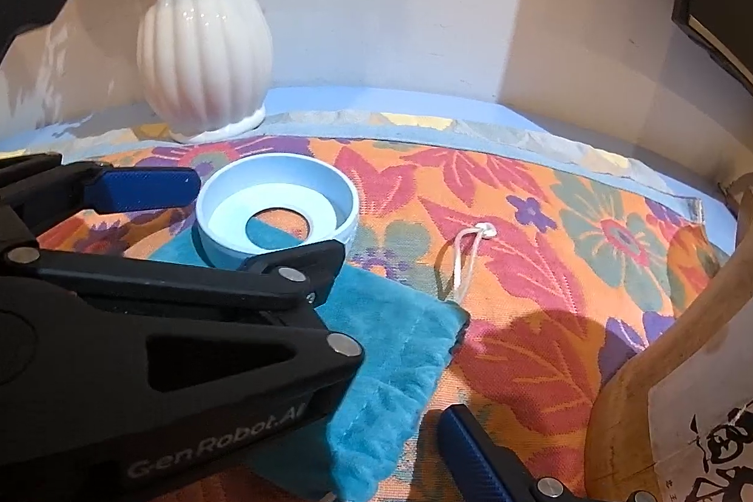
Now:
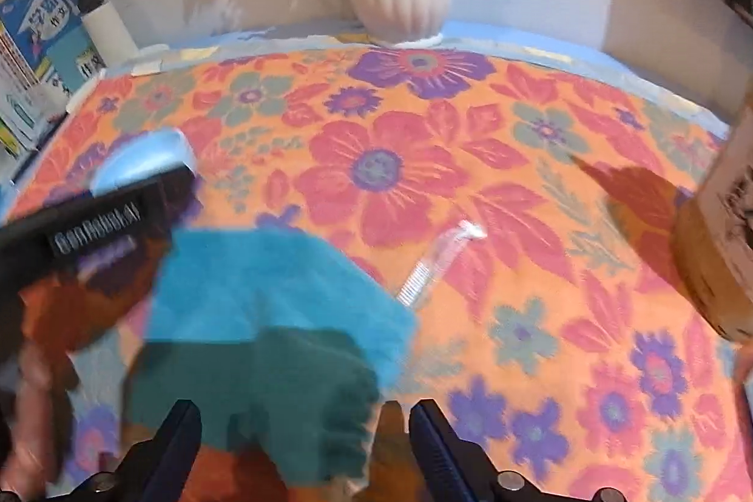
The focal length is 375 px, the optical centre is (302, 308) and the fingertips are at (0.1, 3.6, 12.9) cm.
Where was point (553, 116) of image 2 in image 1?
[395, 240]
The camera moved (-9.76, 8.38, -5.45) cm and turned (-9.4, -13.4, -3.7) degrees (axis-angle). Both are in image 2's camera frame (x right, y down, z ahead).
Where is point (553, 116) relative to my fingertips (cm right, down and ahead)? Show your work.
Match in image 1: (395, 240)
Lens distortion: too large to triangulate
Estimated depth ~ 19.4 cm
Right of the camera ~ 17.7 cm
Down from the camera ~ -13.5 cm
Offset = (right, down, depth) - fingertips = (17.7, -13.5, 19.4) - (0.1, 3.6, 12.9) = (17.6, -17.1, 6.5) cm
Between the fingers? no
